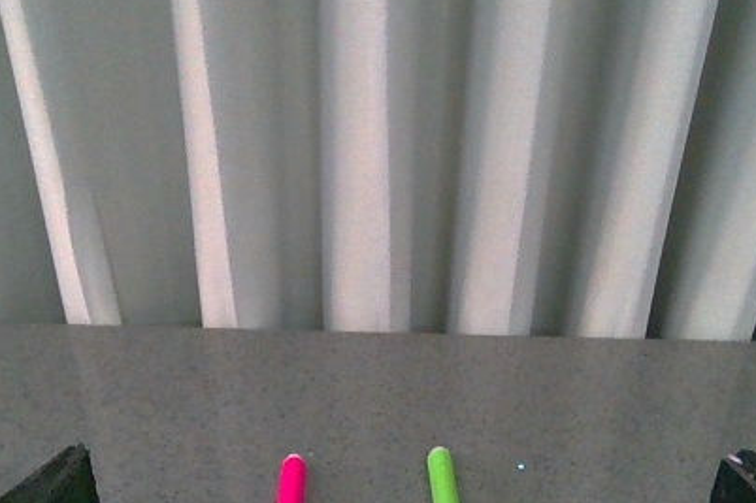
Prompt: Estimate how much forward motion is left before the fingertips come level with the pink pen at [289, 500]. Answer in a sentence.
Response: Projected onto the approach axis, the distance from the fingertips to the pink pen at [289, 500] comes to 26.2 cm.

Prompt: left/right distance from the fingertips to the pink pen at [289, 500]
Answer in a sentence.
Response: The off-center distance of the pink pen at [289, 500] from the gripper centerline is 3.4 cm to the left.

Prompt: What vertical correction in the tool frame aligns the tool tip with the pink pen at [289, 500]? Answer in a sentence.
Response: Measured in the wrist cam image, the pink pen at [289, 500]'s vertical distance from the end effector's aim line is 26.5 cm down.

